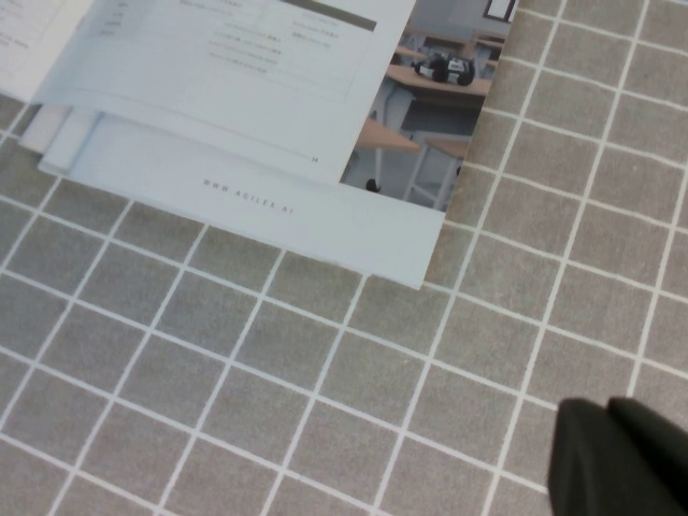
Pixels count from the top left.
Operator: Please tell me the depth of the spot at (220, 415) as seen from the camera. Report lengths in centimeters.
Robot: About 33.3 cm.
Operator: camera to the booklet at (258, 199) distance pls
Report lengths in centimeters.
Robot: About 36.6 cm.
Operator: depth from camera for the magazine at (430, 119)
Report lengths in centimeters.
Robot: About 37.7 cm.
Operator: What's the range from the camera to the spot at (52, 492)? Report lengths in centimeters.
Robot: About 32.5 cm.
Operator: The spot at (515, 20) and the spot at (31, 382): which one is nearer to the camera?
Robot: The spot at (31, 382).
Operator: Quick one: depth of the spot at (309, 445)? Report lengths in centimeters.
Robot: About 32.5 cm.
Operator: Estimate the distance between the camera and the spot at (106, 181). Report lengths in centimeters.
Robot: About 37.6 cm.
Operator: Need depth of the spot at (41, 220) from the camera. Report lengths in centimeters.
Robot: About 38.0 cm.
